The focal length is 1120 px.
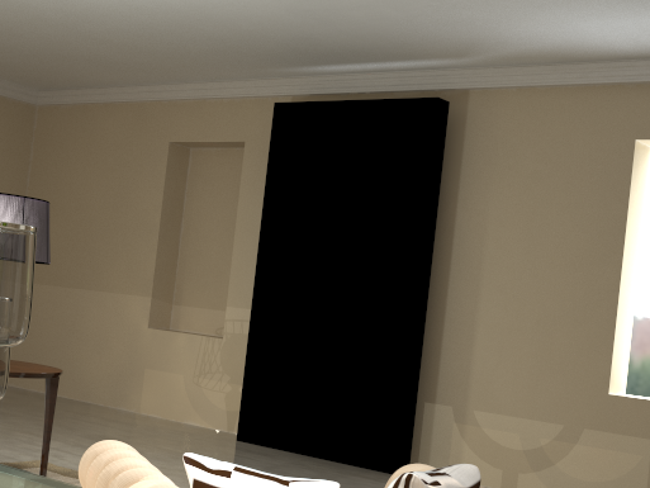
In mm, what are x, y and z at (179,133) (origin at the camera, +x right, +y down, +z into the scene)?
(-1033, -781, 7918)

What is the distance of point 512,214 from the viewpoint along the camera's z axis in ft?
21.0

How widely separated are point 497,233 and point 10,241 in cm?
427

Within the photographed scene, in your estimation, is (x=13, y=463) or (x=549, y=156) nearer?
(x=13, y=463)

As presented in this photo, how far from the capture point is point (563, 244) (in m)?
6.21

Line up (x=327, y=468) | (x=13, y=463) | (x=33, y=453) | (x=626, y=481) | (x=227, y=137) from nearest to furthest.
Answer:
(x=13, y=463) < (x=33, y=453) < (x=626, y=481) < (x=327, y=468) < (x=227, y=137)

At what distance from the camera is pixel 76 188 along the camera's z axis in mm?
8467

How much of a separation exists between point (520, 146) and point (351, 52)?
109 cm

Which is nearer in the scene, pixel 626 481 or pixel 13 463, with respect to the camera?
pixel 13 463

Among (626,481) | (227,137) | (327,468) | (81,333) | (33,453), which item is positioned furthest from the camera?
(81,333)

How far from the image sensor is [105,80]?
813 cm

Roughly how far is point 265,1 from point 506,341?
2291mm

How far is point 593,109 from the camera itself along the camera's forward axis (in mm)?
6198

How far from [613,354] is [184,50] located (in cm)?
308

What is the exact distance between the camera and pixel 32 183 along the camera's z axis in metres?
8.77

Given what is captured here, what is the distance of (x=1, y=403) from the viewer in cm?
742

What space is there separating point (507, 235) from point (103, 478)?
459 centimetres

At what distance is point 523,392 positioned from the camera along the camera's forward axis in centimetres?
623

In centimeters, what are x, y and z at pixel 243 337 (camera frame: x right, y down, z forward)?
(-54, 62, 738)

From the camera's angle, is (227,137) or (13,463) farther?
(227,137)

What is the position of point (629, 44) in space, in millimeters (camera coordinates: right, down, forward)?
(1509, -990, 5791)

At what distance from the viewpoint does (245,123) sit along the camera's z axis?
24.9 ft

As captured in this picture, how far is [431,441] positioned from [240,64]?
262 centimetres
